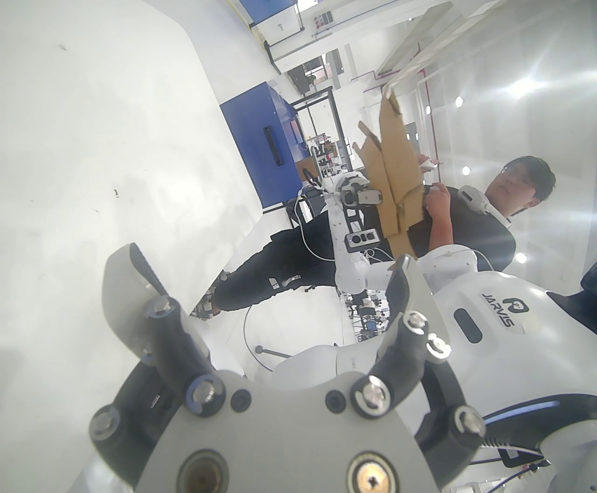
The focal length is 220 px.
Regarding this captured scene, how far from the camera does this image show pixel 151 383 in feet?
0.246

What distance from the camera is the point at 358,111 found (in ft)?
21.672

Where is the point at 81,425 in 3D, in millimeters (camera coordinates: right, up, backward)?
(-199, -170, -191)

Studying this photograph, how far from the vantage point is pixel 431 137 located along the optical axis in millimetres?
6207

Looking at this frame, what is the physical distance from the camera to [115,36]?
351 mm

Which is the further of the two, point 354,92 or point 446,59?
point 354,92

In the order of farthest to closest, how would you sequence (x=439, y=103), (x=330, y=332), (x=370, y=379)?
(x=439, y=103) → (x=330, y=332) → (x=370, y=379)

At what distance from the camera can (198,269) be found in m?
0.415

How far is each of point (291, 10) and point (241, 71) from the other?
251.7 centimetres

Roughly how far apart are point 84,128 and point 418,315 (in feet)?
1.362

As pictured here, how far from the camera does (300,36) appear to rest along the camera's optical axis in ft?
16.490

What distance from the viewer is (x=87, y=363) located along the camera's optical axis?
0.214 metres

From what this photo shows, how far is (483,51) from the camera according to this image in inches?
160.39

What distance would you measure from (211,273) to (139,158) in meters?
0.233

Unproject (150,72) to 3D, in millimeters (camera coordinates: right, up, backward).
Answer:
(-281, 351, -424)

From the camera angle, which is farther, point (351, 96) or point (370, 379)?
point (351, 96)

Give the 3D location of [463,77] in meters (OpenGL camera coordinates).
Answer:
(3.997, 3.881, -4.745)

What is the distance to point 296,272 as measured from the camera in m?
0.987

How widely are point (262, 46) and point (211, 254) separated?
659.2cm

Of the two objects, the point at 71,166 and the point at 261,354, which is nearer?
the point at 71,166

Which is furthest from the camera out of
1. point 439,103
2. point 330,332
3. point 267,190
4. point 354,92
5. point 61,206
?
point 354,92

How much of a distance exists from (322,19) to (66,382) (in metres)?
6.995

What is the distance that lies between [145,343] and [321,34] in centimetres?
692.2
